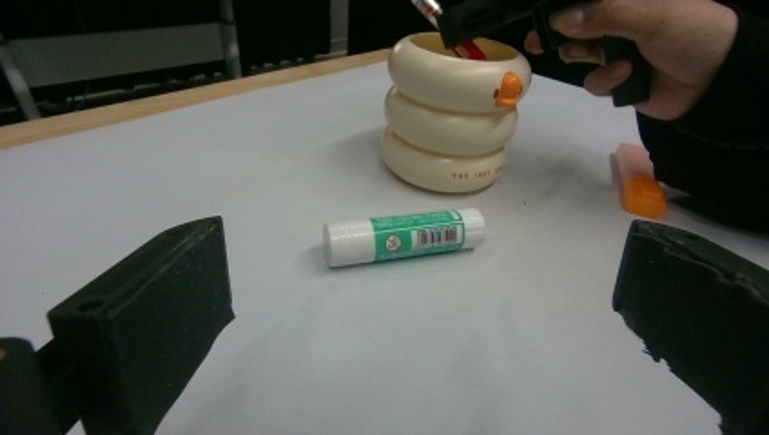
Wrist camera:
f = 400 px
Question: If a pointer landed on the glue stick near (x=378, y=240) when it was meant for the orange marker near (x=642, y=194), which direction would correct it, left or right?
Answer: right

Question: If a box is put right beside the orange marker near (x=642, y=194) on its right-hand side in the picture, is it horizontally closer to the glue stick near (x=378, y=240) than the orange marker near (x=642, y=194) is?
Answer: no

